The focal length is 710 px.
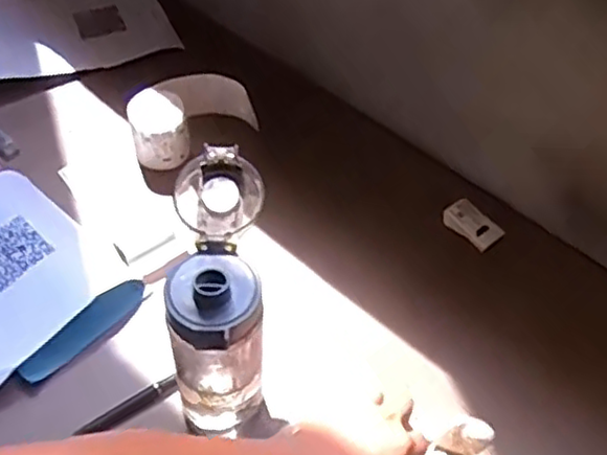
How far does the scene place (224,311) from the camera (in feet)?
1.60

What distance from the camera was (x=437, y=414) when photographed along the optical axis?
2.238 feet

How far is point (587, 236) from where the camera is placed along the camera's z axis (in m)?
0.75

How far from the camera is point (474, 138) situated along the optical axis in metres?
0.82

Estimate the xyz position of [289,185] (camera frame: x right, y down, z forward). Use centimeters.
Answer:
(-1.9, -5.6, 93.7)

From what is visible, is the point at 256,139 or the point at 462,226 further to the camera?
the point at 256,139

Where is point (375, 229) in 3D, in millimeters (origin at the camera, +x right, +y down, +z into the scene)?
(98, 3, 964)

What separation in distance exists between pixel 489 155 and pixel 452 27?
15.1cm

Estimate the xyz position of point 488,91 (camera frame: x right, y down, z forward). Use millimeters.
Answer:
(201, -148, 766)

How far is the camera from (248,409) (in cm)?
62.1

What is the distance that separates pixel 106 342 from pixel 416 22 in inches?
18.61

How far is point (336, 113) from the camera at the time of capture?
34.28 inches

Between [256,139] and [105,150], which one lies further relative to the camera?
[256,139]

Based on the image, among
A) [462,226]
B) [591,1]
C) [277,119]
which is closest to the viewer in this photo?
[591,1]

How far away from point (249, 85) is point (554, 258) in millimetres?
431

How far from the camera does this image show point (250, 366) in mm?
574

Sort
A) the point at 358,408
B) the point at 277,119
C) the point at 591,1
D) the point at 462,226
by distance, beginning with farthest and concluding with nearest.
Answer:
the point at 277,119
the point at 462,226
the point at 358,408
the point at 591,1

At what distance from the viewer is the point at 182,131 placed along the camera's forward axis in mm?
787

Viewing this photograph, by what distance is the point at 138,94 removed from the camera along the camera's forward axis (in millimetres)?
802

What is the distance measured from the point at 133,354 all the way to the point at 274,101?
34.7cm

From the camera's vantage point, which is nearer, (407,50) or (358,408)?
(358,408)

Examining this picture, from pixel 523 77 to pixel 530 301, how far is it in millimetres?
324

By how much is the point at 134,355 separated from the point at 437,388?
298 mm
